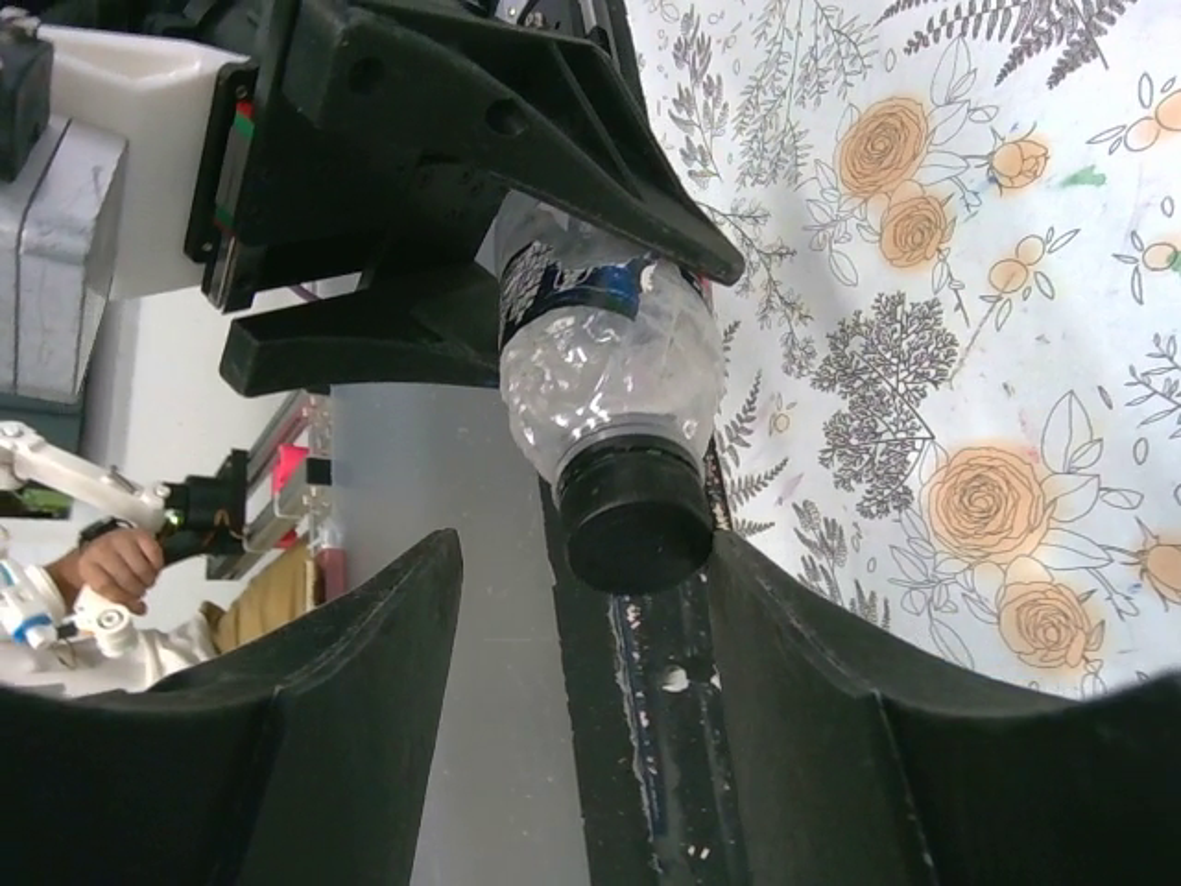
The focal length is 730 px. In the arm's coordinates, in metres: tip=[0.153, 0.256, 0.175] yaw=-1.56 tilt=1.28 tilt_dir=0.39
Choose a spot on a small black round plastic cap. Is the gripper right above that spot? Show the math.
Small black round plastic cap: pixel (633, 506)
Where the gripper would land: (953, 574)
Gap right in the picture: about 0.018 m, ignoring height (the point only appears left of the landing spot because of the viewpoint)
Gap up in the picture: about 0.005 m
Picture right, in the arm's axes = (cos(yaw), sin(yaw)) = (cos(-1.56), sin(-1.56)) = (0.011, -1.000)
Picture up, in the arm's axes = (-sin(yaw), cos(yaw)) = (1.000, 0.011)
Move = gap right * picture right + gap up * picture up = 0.018 * (0.011, -1.000) + 0.005 * (1.000, 0.011) = (0.005, -0.018) m
Target = tip + move = (0.153, 0.256) + (0.005, -0.018) = (0.158, 0.238) m
Distance to move = sqrt(0.005^2 + (-0.018)^2) = 0.019 m
Lined up (within 0.02 m)? 0.019 < 0.02, so yes
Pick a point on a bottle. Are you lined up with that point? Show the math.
Bottle: pixel (609, 331)
Where the gripper would land: (953, 574)
Gap right in the picture: about 0.005 m, ignoring height (the point only appears left of the landing spot because of the viewpoint)
Gap up in the picture: about 0.045 m
Picture right, in the arm's axes = (cos(yaw), sin(yaw)) = (cos(-1.56), sin(-1.56)) = (0.011, -1.000)
Picture up, in the arm's axes = (-sin(yaw), cos(yaw)) = (1.000, 0.011)
Move = gap right * picture right + gap up * picture up = 0.005 * (0.011, -1.000) + 0.045 * (1.000, 0.011) = (0.045, -0.005) m
Target = tip + move = (0.153, 0.256) + (0.045, -0.005) = (0.198, 0.251) m
Distance to move = sqrt(0.045^2 + (-0.005)^2) = 0.045 m
Lined up (within 0.02 m)? 0.045 >= 0.02, so no
